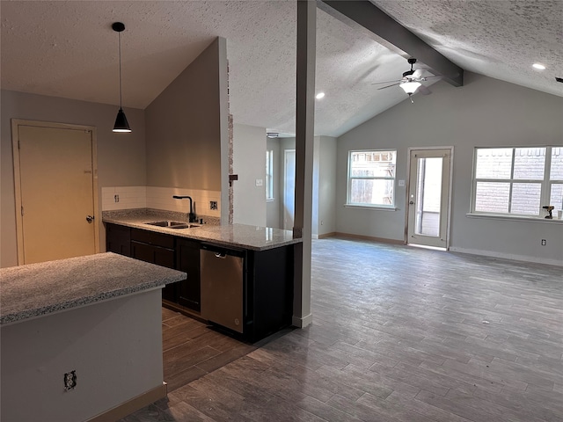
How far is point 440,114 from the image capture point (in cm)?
724

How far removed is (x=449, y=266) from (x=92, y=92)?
5.56m

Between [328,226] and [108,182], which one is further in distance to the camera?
[328,226]

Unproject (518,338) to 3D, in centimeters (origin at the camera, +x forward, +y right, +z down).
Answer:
(349, 213, 114)

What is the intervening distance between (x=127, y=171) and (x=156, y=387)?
3371 millimetres

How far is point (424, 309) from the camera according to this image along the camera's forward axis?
4195 mm

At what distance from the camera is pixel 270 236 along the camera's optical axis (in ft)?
11.7

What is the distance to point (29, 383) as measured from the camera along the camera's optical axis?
189 cm

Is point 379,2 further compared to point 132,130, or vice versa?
point 132,130

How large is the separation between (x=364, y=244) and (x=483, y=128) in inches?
119

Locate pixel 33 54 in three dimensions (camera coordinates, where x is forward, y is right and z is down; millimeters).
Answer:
(3668, -2338, -1483)

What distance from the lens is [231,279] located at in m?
3.34

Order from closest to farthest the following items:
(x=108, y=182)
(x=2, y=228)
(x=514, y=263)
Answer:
(x=2, y=228) < (x=108, y=182) < (x=514, y=263)

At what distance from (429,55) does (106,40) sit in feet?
13.9

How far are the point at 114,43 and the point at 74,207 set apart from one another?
2077 millimetres

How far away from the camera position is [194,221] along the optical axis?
4496 millimetres

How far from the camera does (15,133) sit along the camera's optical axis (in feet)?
13.7

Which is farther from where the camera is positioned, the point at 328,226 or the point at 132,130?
the point at 328,226

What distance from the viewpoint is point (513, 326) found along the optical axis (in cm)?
375

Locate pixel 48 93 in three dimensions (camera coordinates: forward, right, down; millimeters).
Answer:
(4375, -2620, -1323)

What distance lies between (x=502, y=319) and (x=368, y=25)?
3.36 m

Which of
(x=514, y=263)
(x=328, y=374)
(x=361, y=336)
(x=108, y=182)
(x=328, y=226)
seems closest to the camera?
(x=328, y=374)

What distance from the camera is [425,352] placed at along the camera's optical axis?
3184 millimetres
